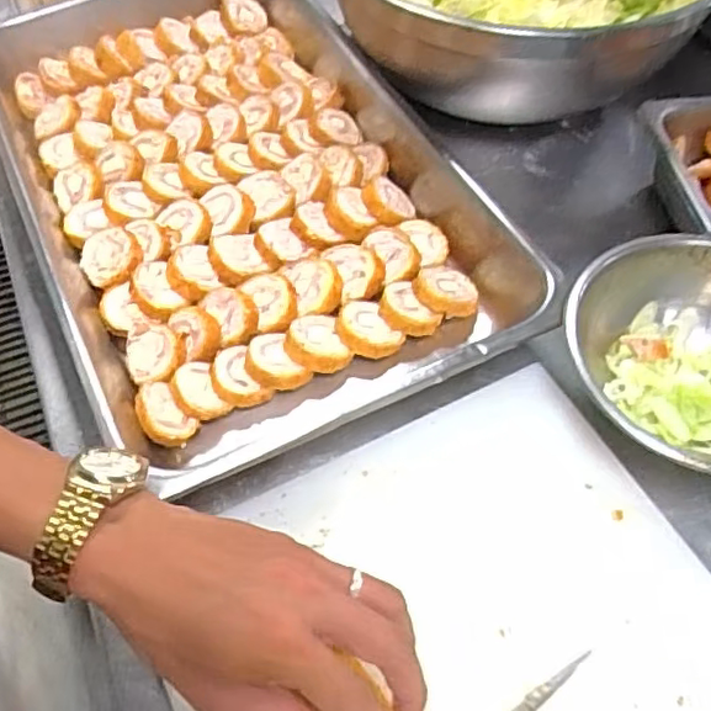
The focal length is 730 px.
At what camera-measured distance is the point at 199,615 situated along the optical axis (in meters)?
0.31

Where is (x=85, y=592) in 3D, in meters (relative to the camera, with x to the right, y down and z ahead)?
(-0.120, 0.104, 0.318)

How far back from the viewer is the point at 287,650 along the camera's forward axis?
30.1 cm

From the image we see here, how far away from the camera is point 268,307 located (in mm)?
544

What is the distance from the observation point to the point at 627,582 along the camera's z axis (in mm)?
459

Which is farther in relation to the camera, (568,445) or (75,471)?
(568,445)

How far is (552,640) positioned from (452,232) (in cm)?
30.9

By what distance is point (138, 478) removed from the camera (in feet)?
1.14

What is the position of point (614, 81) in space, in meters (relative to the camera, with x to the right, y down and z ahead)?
(0.210, -0.225, 0.616)

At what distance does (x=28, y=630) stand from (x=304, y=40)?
2.000 feet

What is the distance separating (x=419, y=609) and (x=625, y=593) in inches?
4.74

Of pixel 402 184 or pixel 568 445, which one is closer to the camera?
pixel 568 445

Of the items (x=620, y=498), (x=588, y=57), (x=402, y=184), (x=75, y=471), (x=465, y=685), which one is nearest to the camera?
(x=75, y=471)

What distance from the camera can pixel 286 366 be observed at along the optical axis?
517 millimetres

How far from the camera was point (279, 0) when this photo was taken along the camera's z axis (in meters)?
0.76

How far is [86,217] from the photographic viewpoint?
0.59 m

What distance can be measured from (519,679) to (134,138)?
516 mm

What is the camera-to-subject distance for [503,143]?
696 mm

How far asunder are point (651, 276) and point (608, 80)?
17.7 cm

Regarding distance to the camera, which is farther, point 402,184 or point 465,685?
point 402,184

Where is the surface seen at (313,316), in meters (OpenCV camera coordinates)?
(-0.032, -0.030, 0.541)

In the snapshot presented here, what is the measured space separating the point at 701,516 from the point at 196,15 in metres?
0.67

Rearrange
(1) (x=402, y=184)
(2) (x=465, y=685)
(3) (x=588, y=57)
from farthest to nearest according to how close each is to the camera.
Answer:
(1) (x=402, y=184)
(3) (x=588, y=57)
(2) (x=465, y=685)
